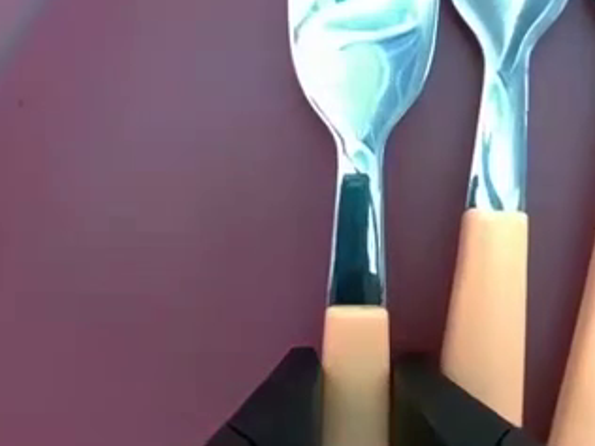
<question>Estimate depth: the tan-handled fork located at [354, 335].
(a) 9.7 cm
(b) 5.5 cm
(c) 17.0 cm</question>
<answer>a</answer>
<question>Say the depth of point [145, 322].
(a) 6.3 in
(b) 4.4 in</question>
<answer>b</answer>
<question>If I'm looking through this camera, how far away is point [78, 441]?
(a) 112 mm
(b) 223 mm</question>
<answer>a</answer>
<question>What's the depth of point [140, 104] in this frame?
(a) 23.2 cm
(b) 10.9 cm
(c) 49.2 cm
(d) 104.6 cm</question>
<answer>b</answer>
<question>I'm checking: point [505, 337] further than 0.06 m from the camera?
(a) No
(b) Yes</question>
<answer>b</answer>
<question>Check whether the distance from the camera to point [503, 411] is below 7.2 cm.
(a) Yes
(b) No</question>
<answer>b</answer>
